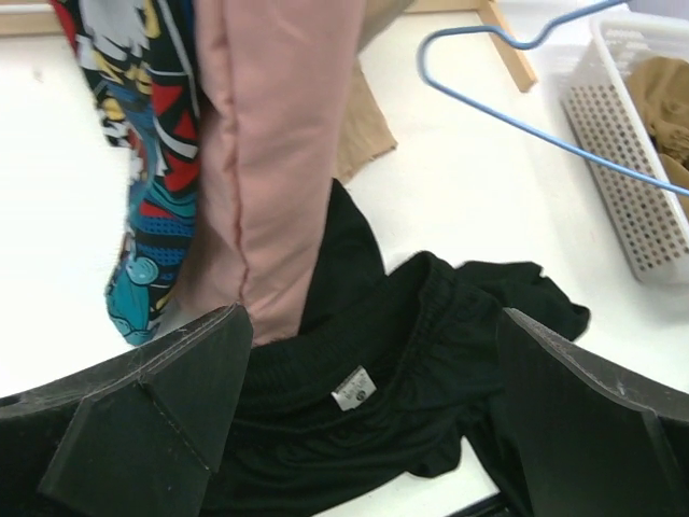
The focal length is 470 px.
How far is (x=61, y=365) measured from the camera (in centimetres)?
33.7

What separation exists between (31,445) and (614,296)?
57.5cm

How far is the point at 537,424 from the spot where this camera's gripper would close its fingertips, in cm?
6.2

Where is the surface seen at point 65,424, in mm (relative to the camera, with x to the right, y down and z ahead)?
(-40, 24, 69)

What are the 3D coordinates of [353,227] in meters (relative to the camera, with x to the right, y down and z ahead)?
(0.009, -0.027, 0.409)

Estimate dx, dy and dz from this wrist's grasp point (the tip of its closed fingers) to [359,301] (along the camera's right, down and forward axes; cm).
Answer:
(0.4, 1.7, 23.4)

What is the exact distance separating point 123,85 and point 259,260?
107mm

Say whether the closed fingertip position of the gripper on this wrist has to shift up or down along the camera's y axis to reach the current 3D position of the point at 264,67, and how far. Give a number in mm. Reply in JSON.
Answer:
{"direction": "up", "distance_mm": 81}

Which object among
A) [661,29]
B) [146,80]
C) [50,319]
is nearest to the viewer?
[146,80]

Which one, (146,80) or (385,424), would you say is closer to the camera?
(146,80)

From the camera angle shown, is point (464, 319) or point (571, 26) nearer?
point (464, 319)

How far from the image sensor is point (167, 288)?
11.16 inches

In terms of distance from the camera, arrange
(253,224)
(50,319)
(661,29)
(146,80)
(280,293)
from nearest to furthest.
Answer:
(146,80), (253,224), (280,293), (50,319), (661,29)

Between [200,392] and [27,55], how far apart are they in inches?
16.45

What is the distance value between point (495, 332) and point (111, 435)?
13.17 inches

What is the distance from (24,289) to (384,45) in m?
0.425

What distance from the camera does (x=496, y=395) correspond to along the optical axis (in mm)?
383

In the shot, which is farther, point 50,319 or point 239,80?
point 50,319

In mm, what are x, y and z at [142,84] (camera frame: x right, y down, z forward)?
(-84, -73, 204)

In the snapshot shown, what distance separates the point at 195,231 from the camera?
26.9cm

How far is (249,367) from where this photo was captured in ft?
1.031

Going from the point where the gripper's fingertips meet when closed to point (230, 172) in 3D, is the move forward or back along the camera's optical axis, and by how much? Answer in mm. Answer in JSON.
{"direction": "forward", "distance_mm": 54}

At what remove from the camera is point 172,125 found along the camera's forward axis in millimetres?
193

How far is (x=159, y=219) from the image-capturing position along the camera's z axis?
242mm

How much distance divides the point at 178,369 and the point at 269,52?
0.340 feet

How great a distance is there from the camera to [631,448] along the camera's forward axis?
2.42 inches

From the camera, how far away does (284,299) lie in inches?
11.76
